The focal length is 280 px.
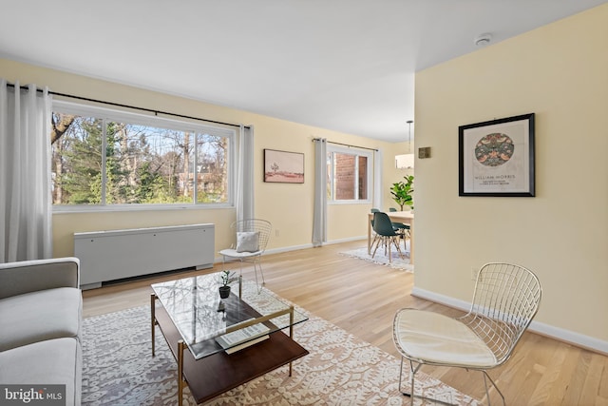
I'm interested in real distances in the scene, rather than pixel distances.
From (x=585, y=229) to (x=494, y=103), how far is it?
1.23 metres

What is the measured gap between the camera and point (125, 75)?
3191 millimetres

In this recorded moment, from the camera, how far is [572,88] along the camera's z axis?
2.08 m

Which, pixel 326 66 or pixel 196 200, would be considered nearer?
pixel 326 66

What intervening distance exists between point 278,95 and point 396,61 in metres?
1.65

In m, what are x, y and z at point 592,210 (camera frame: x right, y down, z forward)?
(2.10, 0.06, 2.01)

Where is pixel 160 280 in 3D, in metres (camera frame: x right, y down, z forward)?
(-1.82, 0.97, 3.49)

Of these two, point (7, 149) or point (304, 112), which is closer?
point (7, 149)

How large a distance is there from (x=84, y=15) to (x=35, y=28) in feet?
1.81

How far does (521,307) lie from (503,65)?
206cm

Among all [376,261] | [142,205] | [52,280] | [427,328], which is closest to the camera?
[427,328]

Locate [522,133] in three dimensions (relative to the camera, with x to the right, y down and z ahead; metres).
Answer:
(1.84, -0.58, 2.31)

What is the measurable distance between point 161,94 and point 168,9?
6.34 feet

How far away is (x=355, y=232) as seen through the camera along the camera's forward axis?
6.59 m

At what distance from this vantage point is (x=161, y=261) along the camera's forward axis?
3.59 m

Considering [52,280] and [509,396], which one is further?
[52,280]

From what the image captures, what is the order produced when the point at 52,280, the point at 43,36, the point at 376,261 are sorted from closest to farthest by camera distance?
the point at 52,280 < the point at 43,36 < the point at 376,261

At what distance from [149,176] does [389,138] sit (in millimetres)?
5227

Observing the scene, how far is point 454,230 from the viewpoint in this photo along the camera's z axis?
2.77 m

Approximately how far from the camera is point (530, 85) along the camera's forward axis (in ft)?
7.45

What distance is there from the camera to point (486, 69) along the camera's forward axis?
251 cm

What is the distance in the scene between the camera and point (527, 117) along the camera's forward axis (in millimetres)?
2273

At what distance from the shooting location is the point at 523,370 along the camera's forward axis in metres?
1.76
